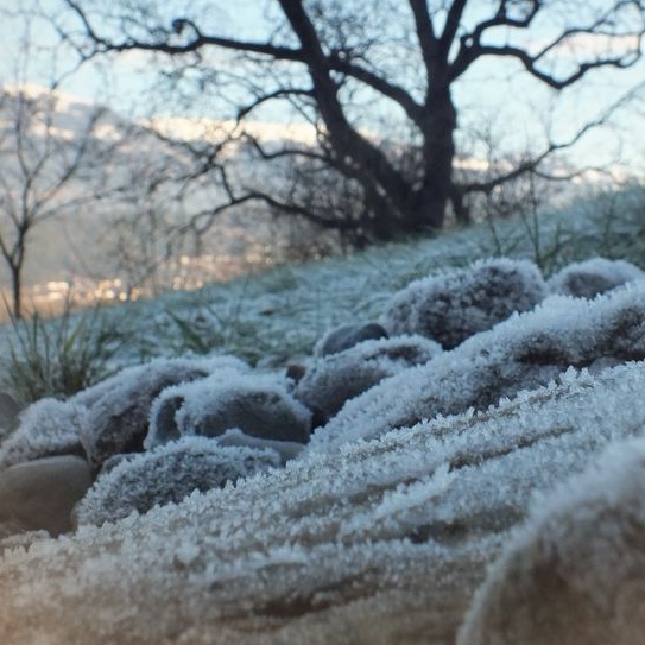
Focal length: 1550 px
distance from the clump of grass seen at (x=59, y=352) to the small stone seen at (x=39, y=493): 0.38 meters
which farther the small stone seen at (x=39, y=493) or the clump of grass seen at (x=59, y=352): the clump of grass
